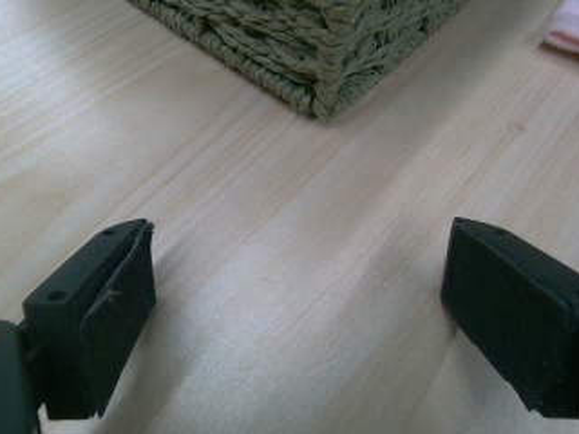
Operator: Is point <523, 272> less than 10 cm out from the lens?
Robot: yes
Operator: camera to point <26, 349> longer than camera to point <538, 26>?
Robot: no
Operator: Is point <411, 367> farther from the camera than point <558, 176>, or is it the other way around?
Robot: point <558, 176>
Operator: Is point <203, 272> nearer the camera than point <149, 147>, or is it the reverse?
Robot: point <203, 272>
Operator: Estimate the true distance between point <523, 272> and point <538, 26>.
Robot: 15.1 cm
